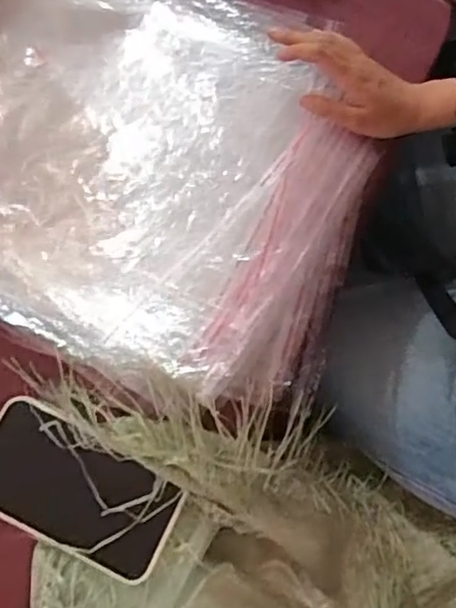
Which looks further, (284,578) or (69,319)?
(284,578)

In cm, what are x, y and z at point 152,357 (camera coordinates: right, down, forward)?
(-5.5, 3.7, 47.7)

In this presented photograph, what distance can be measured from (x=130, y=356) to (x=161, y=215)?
0.399ft

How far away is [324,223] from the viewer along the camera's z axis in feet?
1.658

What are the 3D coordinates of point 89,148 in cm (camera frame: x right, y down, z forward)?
(-12.5, -14.9, 54.2)

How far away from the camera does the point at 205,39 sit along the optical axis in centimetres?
54.5

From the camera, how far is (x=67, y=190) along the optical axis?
0.527 meters

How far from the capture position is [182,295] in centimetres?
49.1

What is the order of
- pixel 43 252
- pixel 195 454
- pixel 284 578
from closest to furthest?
1. pixel 195 454
2. pixel 43 252
3. pixel 284 578

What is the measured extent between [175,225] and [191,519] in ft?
0.769

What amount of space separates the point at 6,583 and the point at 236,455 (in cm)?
20.2

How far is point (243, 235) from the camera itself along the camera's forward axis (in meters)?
0.495

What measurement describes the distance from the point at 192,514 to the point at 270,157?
0.301m

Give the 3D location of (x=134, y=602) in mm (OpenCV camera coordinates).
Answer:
(-62, 211, 474)

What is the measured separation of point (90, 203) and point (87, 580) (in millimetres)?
292

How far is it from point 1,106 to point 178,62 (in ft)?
0.537

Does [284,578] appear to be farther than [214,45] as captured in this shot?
Yes

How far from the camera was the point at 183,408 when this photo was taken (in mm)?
474

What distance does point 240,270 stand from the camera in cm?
49.5

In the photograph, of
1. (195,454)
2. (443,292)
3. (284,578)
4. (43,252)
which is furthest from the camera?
(284,578)

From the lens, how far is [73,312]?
0.499 meters

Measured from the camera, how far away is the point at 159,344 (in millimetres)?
480
